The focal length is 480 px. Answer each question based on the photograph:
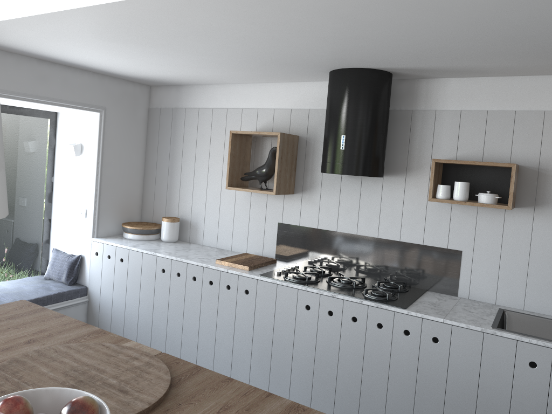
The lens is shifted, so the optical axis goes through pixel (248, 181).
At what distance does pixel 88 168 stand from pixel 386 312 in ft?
9.00

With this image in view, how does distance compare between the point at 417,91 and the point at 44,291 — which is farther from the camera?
the point at 44,291

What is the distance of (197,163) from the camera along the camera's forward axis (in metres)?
4.20

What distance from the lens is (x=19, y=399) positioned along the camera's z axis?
111 centimetres

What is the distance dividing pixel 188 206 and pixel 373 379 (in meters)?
2.16

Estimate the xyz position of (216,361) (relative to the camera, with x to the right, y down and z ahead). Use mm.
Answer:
(-220, 1279, 3374)

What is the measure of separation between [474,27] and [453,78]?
114cm

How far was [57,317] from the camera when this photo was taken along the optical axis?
2158 mm

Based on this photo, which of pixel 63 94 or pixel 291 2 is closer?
pixel 291 2

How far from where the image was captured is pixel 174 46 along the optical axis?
2768 mm

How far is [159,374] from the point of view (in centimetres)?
164

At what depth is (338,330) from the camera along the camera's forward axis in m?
2.88

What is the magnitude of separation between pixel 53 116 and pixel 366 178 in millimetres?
2848

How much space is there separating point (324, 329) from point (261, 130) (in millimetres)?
1649

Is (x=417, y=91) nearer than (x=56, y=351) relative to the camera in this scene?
No

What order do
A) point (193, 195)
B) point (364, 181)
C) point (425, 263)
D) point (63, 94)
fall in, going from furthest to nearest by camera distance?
point (193, 195), point (63, 94), point (364, 181), point (425, 263)

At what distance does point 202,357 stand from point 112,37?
226 centimetres

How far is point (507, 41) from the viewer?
2.18m

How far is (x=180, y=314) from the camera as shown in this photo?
356cm

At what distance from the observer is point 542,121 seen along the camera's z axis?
2.81 metres

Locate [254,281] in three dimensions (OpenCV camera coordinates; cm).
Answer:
(4, 67, 321)

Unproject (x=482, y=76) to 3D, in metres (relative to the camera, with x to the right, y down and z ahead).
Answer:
(1.45, -0.65, 2.96)

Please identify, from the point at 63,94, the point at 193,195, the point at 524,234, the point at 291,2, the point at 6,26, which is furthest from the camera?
the point at 193,195
